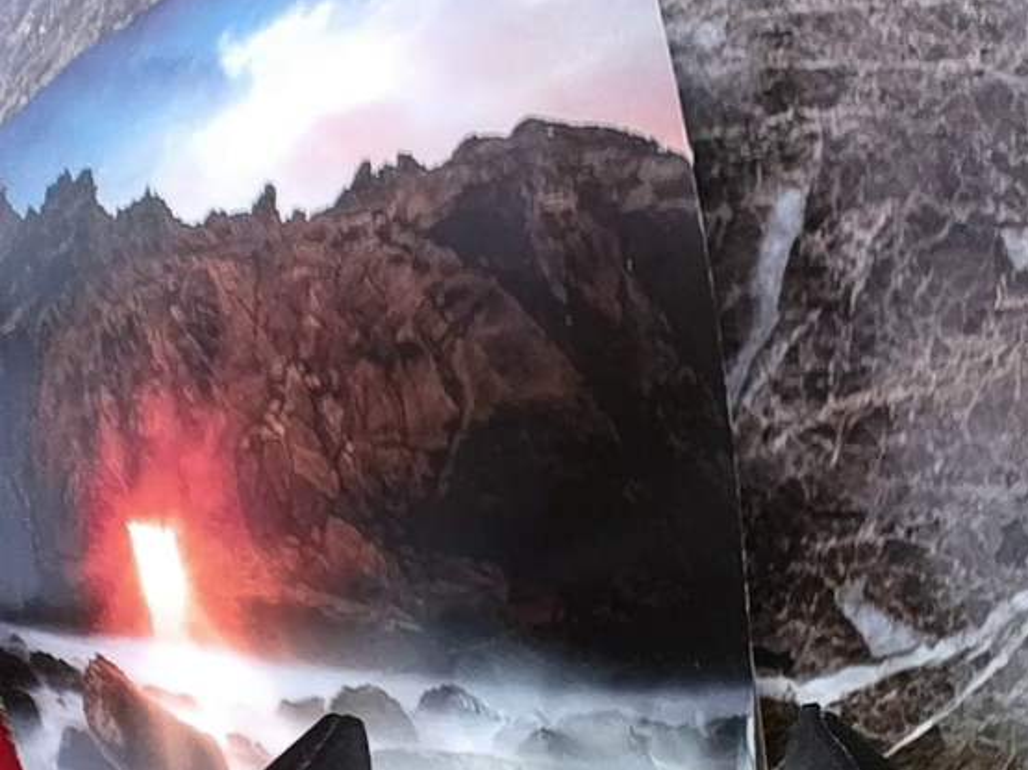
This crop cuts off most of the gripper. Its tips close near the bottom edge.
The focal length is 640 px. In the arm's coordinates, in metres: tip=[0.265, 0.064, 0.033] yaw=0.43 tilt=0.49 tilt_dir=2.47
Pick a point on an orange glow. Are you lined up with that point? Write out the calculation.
Orange glow: at (154, 541)
Where the gripper would land: (603, 703)
Error right in the picture ≈ -0.122 m
Error up in the picture ≈ 0.023 m
Picture right, in the arm's axes = (cos(yaw), sin(yaw)) = (cos(0.43), sin(0.43)) = (0.909, 0.417)
Picture up, in the arm's axes = (-sin(yaw), cos(yaw)) = (-0.417, 0.909)
Move = error right × picture right + error up × picture up = -0.122 × (0.909, 0.417) + 0.023 × (-0.417, 0.909) = (-0.120, -0.030) m
Target = tip + move = (0.265, 0.064) + (-0.120, -0.030) = (0.145, 0.034) m
Distance to move = √((-0.120)² + (-0.030)²) = 0.124 m
Lined up (within 0.02 m)? 0.124 ≥ 0.02, so no
